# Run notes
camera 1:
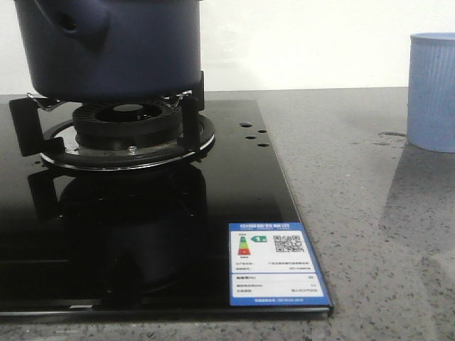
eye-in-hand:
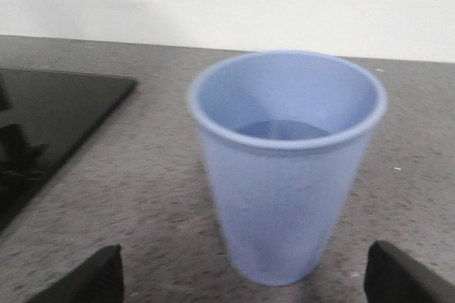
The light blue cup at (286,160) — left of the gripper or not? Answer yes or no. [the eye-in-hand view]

no

